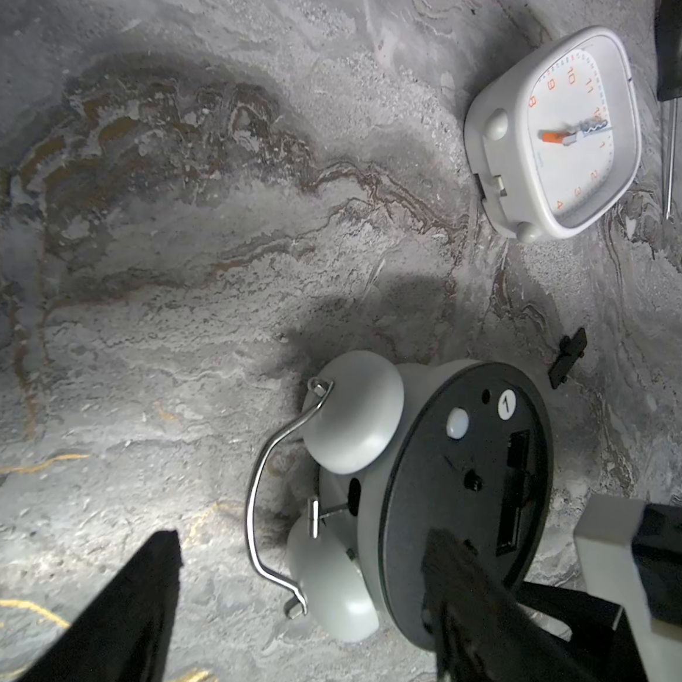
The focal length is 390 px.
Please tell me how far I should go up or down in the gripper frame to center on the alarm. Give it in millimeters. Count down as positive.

-82

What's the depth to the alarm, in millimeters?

214

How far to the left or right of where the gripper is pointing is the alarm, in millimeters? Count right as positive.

134

